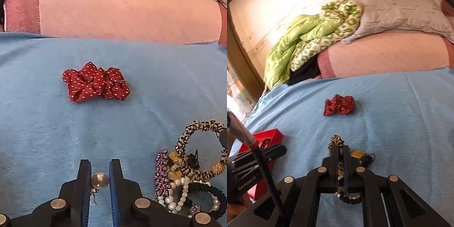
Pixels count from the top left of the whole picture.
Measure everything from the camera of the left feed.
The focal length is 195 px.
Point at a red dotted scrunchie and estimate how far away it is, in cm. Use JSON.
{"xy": [97, 86], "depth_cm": 26.9}
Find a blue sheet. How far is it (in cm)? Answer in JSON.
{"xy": [7, 100], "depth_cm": 26.3}
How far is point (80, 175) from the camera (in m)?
0.10
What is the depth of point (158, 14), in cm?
50.5
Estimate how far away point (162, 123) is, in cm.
27.7
